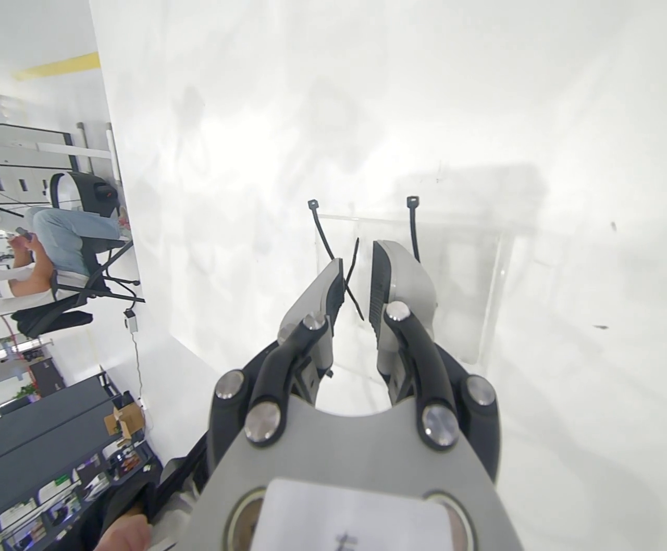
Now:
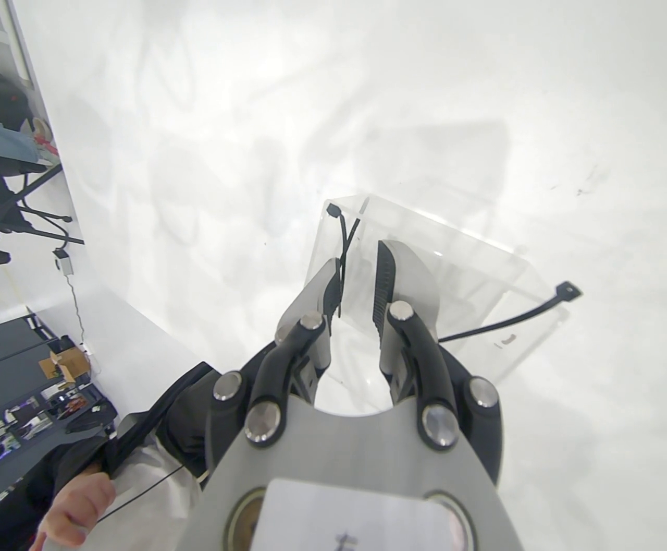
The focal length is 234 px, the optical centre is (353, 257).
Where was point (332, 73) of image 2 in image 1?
[283, 136]
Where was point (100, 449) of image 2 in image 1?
[142, 490]
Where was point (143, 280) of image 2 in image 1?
[180, 310]
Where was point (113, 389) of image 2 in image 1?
[163, 446]
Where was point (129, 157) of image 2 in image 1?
[172, 215]
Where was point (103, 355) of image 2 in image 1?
[156, 410]
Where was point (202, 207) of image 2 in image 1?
[216, 241]
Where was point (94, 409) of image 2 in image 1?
[145, 468]
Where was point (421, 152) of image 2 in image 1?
[342, 173]
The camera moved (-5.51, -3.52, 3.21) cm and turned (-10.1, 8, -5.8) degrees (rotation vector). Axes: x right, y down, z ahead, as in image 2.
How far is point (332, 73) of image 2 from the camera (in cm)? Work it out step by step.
Same point in image 1: (283, 136)
Lens distortion: small
With the camera's turn undone = (283, 136) rotated by (10.1, -8, 5.8) degrees = (252, 59)
Shift in x = 252 - 332 = -80 px
Pixels from centre = 252 - 353 = -101 px
Depth = (focal length × move right - pixels from centre × move ahead) / shift = (234 × (-5.51) - (-101) × 3.21) / (-80) = (-1289.34 - (-324.21)) / (-80) = -965.13 / (-80) = 12.1 cm
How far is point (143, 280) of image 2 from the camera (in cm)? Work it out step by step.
Same point in image 1: (180, 310)
Lens distortion: small
With the camera's turn undone = (180, 310) rotated by (10.1, -8, 5.8) degrees = (124, 251)
Shift in y = 251 - 280 = -29 px
Pixels from centre = 251 - 257 = -6 px
Depth = (focal length × move down - pixels from centre × move ahead) / shift = (234 × (-3.52) - (-6) × 3.21) / (-29) = (-823.68 - (-19.26)) / (-29) = -804.42 / (-29) = 27.7 cm
